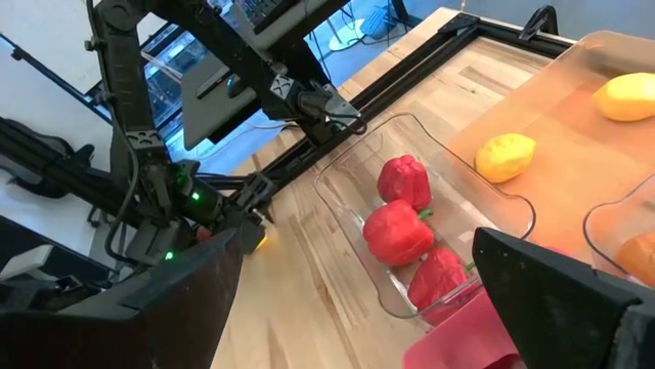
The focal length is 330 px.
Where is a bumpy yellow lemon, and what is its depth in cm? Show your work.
Position in the image: (504, 158)
Edges: (486, 179), (521, 135)
Span in pixels = √((521 - 486)² + (179 - 135)²) = 56 px
Physical span ≈ 7.1 cm
Depth = focal length × physical span / span in pixels = 330 × 7.1 / 56 = 41.8 cm
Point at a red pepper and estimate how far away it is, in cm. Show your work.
Position in the image: (399, 236)
Edges: (388, 203), (412, 260)
Span in pixels = √((412 - 388)² + (260 - 203)²) = 62 px
Physical span ≈ 7.6 cm
Depth = focal length × physical span / span in pixels = 330 × 7.6 / 62 = 40.5 cm
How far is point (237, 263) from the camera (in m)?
0.103
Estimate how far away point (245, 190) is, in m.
0.550
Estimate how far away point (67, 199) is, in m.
2.974
